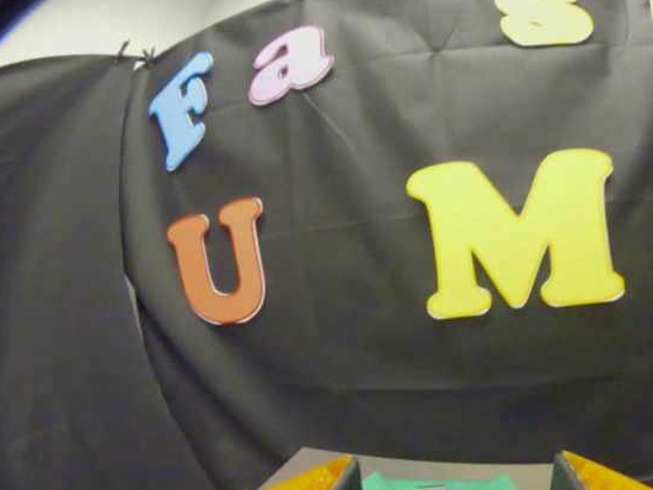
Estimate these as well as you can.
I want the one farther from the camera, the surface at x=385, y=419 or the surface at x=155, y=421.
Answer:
the surface at x=155, y=421
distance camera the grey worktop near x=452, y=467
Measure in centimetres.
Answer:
35.5 cm
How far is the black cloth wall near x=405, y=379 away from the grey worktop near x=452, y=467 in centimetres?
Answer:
34.4 cm
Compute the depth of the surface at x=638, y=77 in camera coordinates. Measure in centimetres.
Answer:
47.2 cm
